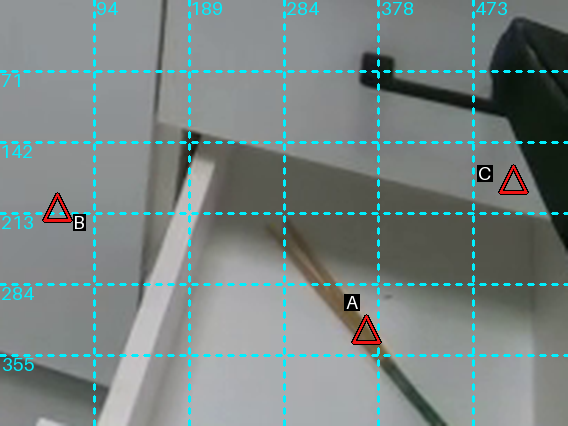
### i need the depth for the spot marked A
81.1cm

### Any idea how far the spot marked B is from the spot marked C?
36.8cm

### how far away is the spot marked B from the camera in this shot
77.6cm

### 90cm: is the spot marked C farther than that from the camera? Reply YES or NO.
NO

